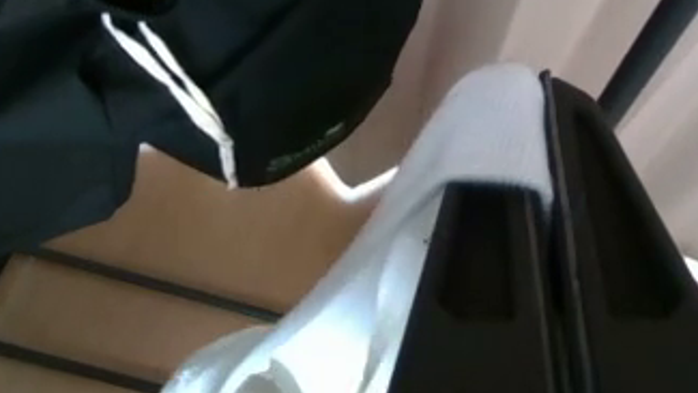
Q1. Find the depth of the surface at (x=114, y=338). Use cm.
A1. 129.5 cm

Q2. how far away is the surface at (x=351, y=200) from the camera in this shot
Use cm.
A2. 145.3 cm

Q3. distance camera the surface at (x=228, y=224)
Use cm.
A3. 139.9 cm

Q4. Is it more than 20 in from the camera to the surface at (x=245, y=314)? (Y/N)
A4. Y

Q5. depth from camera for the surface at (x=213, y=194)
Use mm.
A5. 1417 mm

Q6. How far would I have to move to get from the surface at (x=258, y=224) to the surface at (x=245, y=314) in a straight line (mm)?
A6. 178 mm

